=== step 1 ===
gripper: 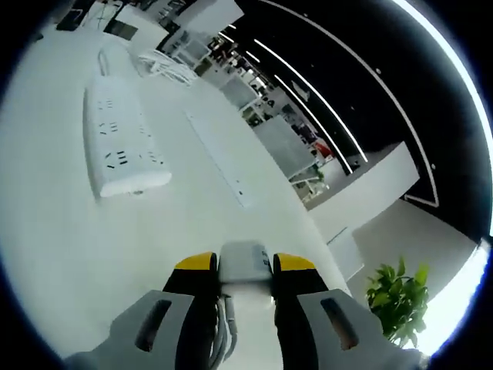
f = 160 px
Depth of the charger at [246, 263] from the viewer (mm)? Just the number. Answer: 94
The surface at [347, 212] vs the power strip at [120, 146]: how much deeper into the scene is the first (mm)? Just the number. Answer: 1908
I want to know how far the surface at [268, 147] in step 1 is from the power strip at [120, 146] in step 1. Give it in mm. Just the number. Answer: 1056
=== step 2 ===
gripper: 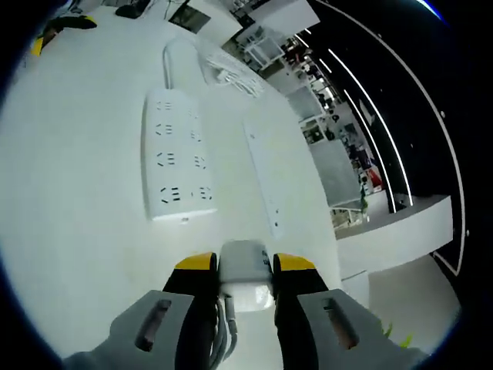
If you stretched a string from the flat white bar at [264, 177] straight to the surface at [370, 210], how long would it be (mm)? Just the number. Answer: 4023
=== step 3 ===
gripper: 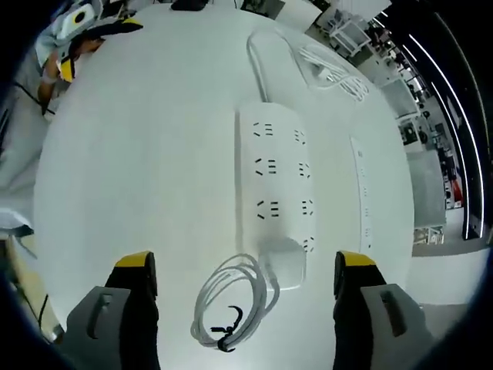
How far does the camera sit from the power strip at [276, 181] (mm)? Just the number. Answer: 168
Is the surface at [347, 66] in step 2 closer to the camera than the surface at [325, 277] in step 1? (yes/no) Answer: No.
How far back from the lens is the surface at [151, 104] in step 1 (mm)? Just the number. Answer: 257
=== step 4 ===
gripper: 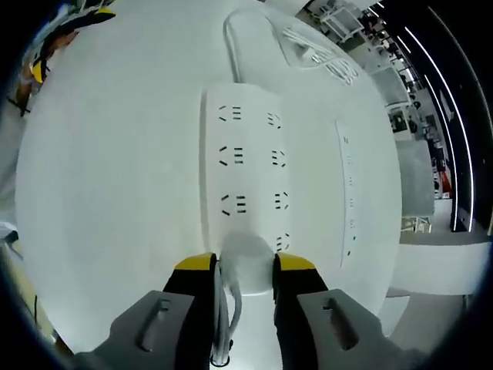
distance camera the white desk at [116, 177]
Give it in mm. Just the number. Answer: 125
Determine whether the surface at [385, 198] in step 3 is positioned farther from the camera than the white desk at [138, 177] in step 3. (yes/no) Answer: Yes.
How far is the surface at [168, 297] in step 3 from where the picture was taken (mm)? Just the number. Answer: 135
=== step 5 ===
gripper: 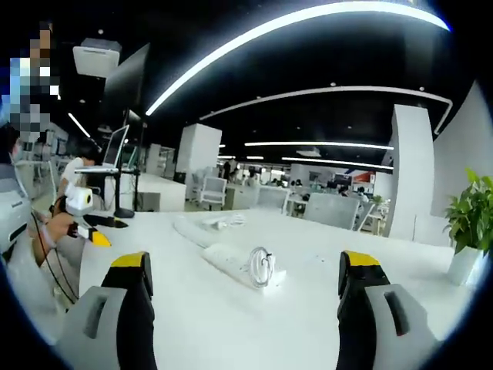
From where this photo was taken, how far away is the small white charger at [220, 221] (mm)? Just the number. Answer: 652
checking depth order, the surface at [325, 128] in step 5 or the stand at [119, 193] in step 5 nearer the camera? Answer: stand at [119, 193] in step 5
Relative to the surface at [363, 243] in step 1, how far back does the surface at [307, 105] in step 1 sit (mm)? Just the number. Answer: 1760
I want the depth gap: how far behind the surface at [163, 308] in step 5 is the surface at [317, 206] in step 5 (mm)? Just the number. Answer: 1079
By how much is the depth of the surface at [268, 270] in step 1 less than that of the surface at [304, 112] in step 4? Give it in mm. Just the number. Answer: 145
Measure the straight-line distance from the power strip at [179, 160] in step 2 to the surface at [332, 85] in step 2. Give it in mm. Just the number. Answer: 4527
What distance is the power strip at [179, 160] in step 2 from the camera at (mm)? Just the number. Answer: 191
